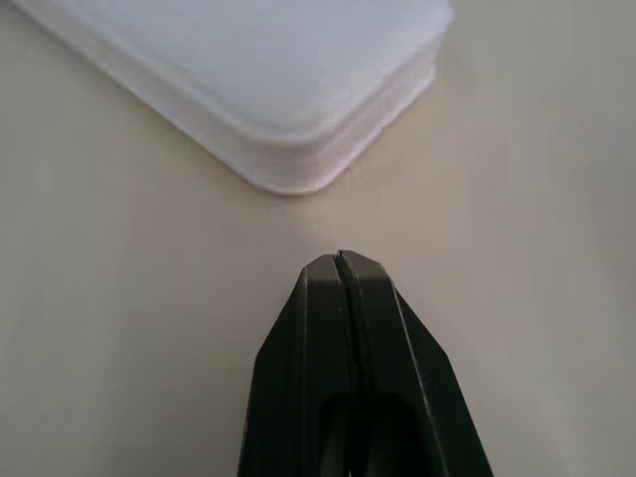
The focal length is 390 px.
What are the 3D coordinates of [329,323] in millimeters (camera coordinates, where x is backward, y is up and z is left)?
(-64, -14, -3)

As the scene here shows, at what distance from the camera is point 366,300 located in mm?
67

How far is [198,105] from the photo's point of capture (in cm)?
10.2

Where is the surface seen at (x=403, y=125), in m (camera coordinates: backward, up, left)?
(-0.124, 0.036, -0.029)

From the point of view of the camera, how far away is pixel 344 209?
0.362 feet

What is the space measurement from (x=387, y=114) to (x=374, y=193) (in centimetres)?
2.6

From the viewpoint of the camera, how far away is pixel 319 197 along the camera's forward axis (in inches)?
4.43

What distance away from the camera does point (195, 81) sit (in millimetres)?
101

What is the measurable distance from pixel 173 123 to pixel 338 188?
0.06 m

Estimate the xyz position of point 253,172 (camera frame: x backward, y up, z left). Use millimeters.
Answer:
(-111, 19, 17)

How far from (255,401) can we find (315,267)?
0.03 meters

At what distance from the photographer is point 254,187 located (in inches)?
4.49

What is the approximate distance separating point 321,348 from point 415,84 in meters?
0.10

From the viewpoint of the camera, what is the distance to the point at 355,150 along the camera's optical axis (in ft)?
0.38

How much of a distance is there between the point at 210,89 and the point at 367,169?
49mm

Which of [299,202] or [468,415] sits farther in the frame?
[299,202]

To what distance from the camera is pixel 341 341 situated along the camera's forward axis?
6.1 centimetres

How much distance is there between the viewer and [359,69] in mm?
103

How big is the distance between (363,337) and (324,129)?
53 millimetres

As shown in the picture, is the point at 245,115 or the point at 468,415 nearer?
the point at 468,415
